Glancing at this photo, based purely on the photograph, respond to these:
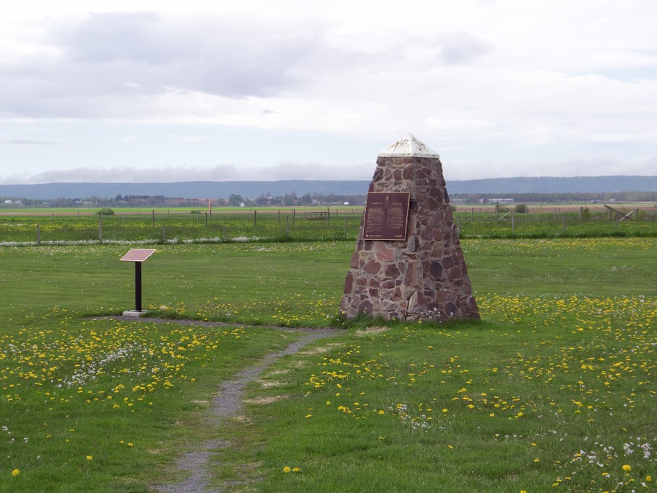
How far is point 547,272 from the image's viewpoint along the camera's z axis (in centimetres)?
3482

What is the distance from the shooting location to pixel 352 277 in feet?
71.0

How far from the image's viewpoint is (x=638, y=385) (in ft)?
45.9

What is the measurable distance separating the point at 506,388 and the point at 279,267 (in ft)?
80.5

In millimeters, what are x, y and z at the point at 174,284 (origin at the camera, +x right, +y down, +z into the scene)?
(-5989, 1473, 31395)

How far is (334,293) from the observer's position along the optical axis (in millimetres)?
27720

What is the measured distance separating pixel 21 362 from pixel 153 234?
156 feet

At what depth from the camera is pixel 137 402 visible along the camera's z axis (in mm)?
13041

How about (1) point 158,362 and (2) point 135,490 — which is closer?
(2) point 135,490

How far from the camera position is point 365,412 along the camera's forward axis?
1230cm

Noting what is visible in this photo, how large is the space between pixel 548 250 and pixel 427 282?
90.8 ft

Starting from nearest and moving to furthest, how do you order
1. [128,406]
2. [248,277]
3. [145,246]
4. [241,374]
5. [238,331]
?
[128,406]
[241,374]
[238,331]
[248,277]
[145,246]

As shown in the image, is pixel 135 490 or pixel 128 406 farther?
pixel 128 406

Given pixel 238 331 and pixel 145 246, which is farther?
pixel 145 246

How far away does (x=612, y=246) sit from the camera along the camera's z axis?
48170 millimetres

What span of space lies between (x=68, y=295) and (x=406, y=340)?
14230 millimetres

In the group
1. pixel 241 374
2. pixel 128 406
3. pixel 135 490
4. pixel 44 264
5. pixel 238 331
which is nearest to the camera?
pixel 135 490

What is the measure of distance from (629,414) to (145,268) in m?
29.2

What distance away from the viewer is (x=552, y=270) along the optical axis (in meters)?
35.4

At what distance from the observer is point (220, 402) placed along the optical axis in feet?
43.9

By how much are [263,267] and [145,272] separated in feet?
17.9

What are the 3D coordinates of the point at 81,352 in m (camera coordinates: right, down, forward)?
(-5.16, 2.21, 16.79)

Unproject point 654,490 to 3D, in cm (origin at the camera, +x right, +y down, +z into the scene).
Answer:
(353, 264, 876)
